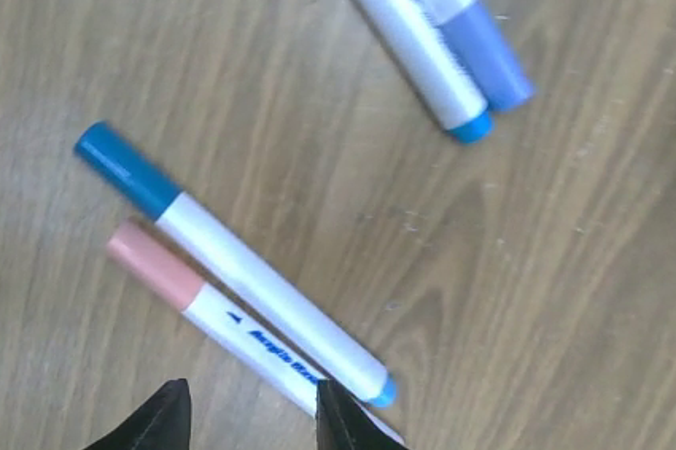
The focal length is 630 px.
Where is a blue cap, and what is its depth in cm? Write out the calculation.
Position in the image: (101, 145)
Endpoints: (85, 132), (168, 206)
Span in pixels = sqrt((168 - 85)**2 + (206 - 132)**2) = 111 px
True span ~ 3.0 cm
Distance = focal length * true span / span in pixels = 630 * 3.0 / 111 = 17.0 cm
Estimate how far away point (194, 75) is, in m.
0.176
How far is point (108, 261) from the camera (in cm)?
19.1
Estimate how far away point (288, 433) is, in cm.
21.3
